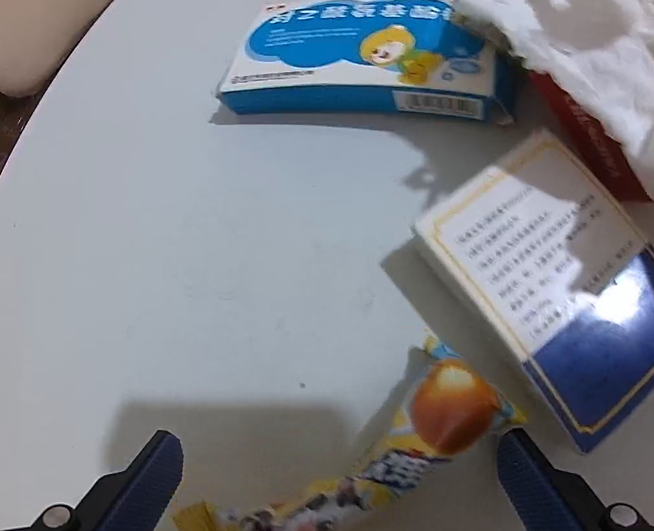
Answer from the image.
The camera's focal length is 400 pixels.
From the viewpoint of this photo, the candy wrapper seen at column 343, row 494 is 8.6 cm away.
The camera sees the spot at pixel column 645, row 217 at a depth of 10.2 cm.
The range from the camera to the blue-bordered box seen at column 556, row 288 is 8.6 cm.
The depth of the spot at pixel column 333, row 440 is 10.8 cm.
A straight line from the spot at pixel column 97, row 22 to the candy wrapper seen at column 343, row 494 would be 35.4 cm long.
The straight-line distance between the blue-bordered box seen at column 556, row 288 and the spot at pixel column 627, row 291 is 2.1 cm.
Comparing the spot at pixel column 627, row 291 and the spot at pixel column 358, row 84, the more distant object is the spot at pixel column 358, row 84.
The spot at pixel column 450, row 50 sits 11.3 cm from the camera.
